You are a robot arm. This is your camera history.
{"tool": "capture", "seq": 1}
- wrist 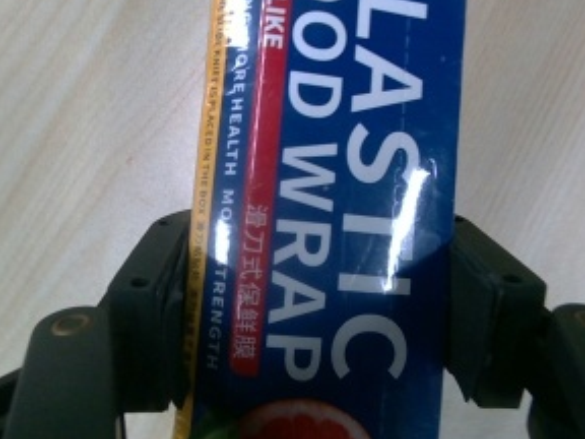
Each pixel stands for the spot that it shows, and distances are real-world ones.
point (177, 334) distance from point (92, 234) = 7 centimeters
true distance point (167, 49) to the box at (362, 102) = 8 centimeters
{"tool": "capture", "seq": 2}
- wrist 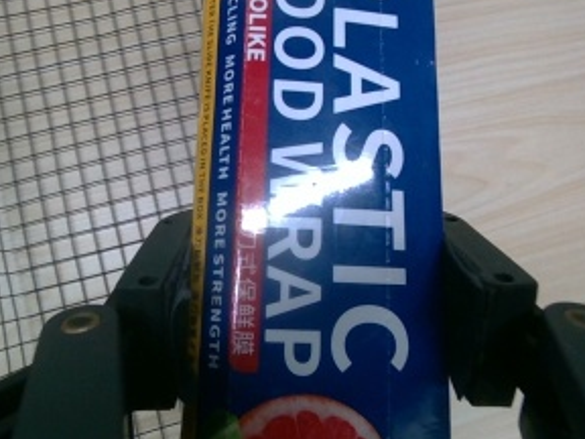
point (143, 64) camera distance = 27 centimeters
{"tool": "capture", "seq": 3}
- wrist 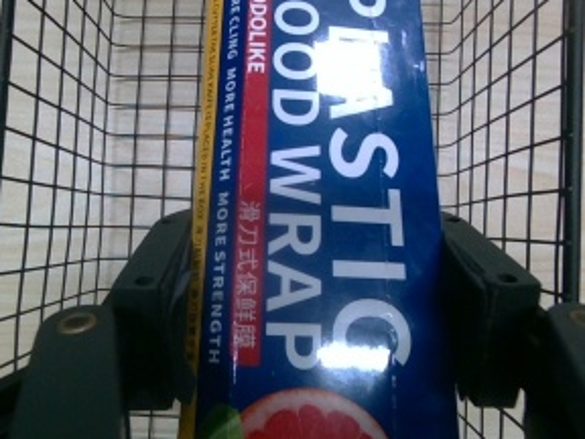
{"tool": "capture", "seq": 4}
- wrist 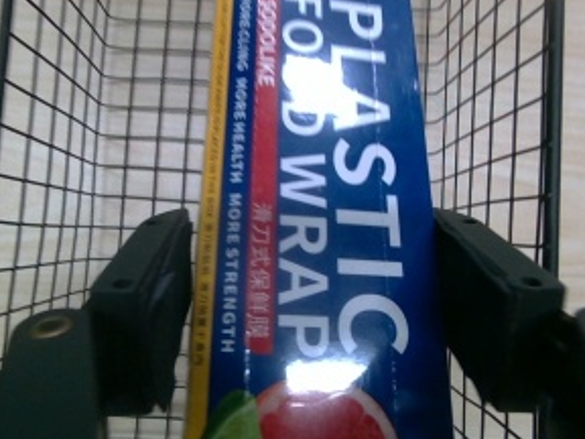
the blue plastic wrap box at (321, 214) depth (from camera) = 8 centimeters
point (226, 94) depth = 8 centimeters
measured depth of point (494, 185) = 20 centimeters
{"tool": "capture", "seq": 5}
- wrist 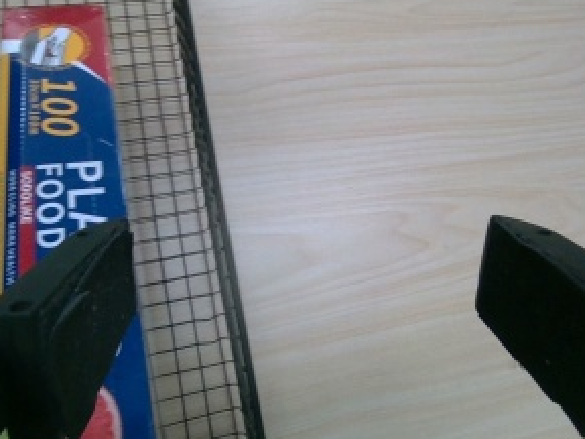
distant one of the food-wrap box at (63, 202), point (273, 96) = point (273, 96)
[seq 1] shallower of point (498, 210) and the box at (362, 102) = the box at (362, 102)
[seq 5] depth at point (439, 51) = 35 centimeters
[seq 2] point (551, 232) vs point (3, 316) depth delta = 4 centimeters
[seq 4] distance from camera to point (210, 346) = 7 centimeters
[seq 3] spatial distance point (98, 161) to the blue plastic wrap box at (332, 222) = 13 centimeters
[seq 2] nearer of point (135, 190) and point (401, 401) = point (401, 401)
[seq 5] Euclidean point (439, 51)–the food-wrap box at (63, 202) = 30 centimeters
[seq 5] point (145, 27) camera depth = 29 centimeters
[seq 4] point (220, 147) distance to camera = 8 centimeters
